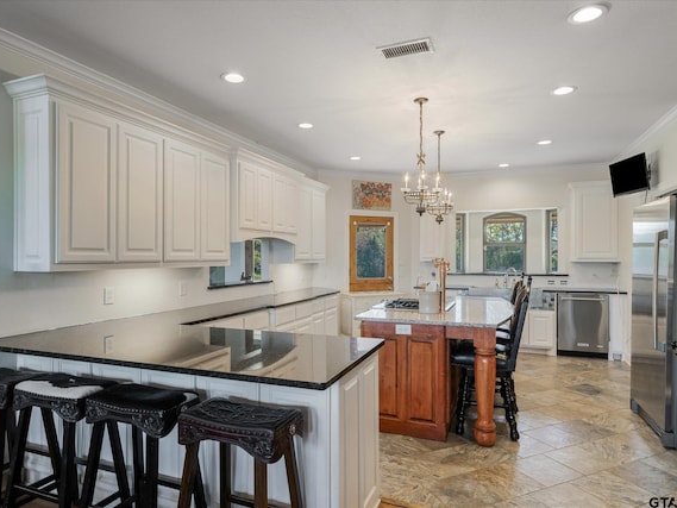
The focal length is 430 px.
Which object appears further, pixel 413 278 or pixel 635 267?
pixel 413 278

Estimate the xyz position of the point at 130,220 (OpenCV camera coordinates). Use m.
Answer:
(-1.42, -0.23, 2.91)

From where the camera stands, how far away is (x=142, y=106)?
11.1ft

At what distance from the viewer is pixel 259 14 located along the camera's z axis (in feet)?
7.56

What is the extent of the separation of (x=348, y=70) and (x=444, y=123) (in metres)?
1.61

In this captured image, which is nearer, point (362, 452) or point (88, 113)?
point (362, 452)

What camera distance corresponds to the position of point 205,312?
149 inches

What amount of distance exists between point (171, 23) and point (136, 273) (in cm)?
187

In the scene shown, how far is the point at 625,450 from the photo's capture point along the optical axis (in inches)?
124

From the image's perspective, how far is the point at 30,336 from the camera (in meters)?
2.50

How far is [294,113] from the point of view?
13.1 feet

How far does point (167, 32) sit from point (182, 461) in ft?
7.66

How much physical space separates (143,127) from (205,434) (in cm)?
228

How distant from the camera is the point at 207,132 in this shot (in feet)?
13.8

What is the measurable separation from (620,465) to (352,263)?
14.6 feet

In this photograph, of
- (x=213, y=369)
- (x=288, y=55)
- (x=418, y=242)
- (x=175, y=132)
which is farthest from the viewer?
(x=418, y=242)

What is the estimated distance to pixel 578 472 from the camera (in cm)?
282

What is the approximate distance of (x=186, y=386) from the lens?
2.06 m

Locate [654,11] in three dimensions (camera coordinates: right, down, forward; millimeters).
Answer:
(1666, -1279, 2334)

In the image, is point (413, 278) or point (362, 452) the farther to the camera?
point (413, 278)

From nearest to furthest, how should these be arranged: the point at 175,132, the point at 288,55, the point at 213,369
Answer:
the point at 213,369, the point at 288,55, the point at 175,132

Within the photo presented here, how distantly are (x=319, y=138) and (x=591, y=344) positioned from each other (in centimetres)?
459

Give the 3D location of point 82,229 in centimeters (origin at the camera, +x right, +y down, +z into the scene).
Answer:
(-154, -15, 256)
